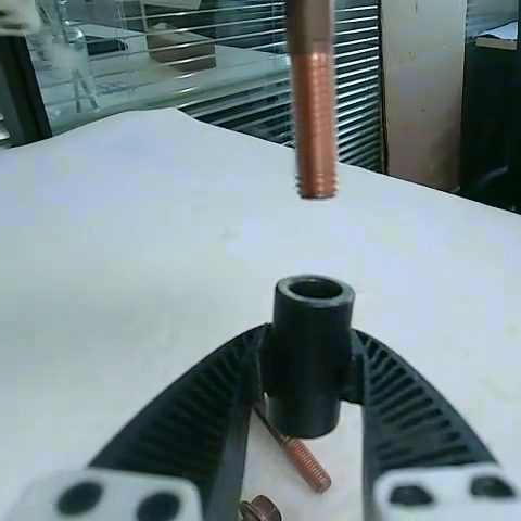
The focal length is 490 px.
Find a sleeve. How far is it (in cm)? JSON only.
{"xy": [313, 338], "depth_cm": 11.7}
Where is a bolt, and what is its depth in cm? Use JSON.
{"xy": [313, 103], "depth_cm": 10.3}
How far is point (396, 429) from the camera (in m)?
0.09
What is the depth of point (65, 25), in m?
0.75
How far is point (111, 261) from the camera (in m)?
0.40
